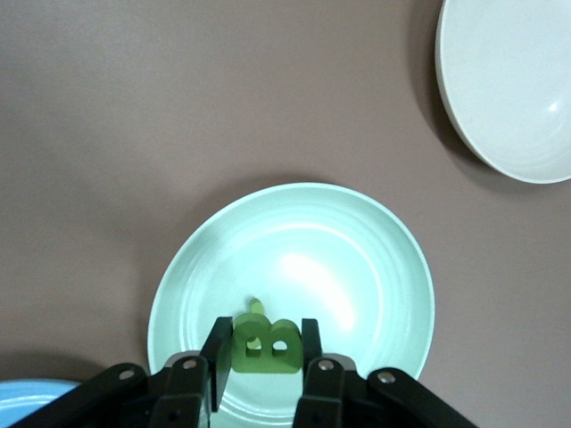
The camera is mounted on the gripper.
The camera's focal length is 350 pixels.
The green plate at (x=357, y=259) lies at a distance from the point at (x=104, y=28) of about 22 centimetres.
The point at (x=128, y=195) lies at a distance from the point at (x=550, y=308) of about 38 centimetres.
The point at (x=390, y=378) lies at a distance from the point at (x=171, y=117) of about 19 centimetres.
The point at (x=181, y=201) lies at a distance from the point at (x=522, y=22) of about 30 centimetres.
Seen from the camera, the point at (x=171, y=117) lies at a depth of 22 centimetres.
